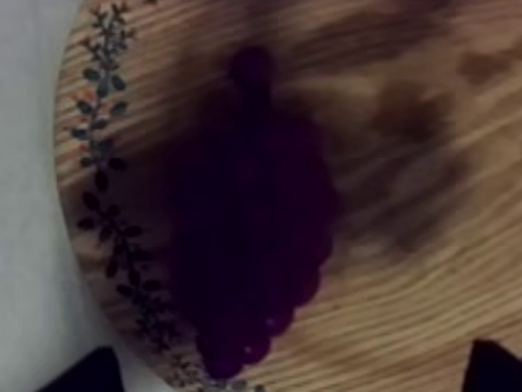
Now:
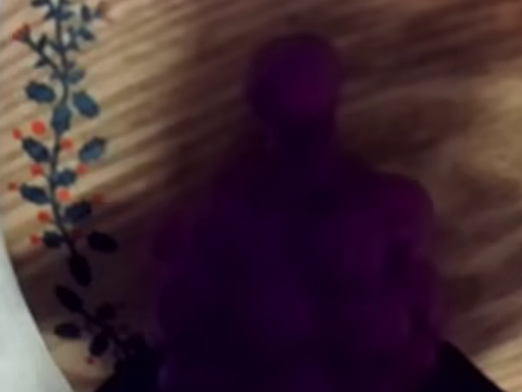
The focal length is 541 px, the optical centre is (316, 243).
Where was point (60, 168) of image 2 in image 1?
[97, 118]
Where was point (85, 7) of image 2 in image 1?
[122, 31]
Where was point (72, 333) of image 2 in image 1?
[89, 225]
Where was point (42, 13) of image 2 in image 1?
[98, 31]
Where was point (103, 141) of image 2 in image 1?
[125, 104]
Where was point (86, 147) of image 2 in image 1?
[115, 107]
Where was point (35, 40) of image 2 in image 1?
[92, 46]
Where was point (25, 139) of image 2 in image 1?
[79, 100]
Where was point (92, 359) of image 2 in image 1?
[99, 244]
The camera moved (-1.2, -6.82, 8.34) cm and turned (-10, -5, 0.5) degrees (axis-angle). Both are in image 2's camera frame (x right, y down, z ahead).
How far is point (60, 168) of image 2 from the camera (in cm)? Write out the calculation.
In image 1: (97, 118)
Lens distortion: too large to triangulate
Depth ≈ 11.7 cm
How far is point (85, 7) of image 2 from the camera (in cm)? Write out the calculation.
In image 1: (122, 31)
Lens distortion: too large to triangulate
Depth ≈ 10.3 cm
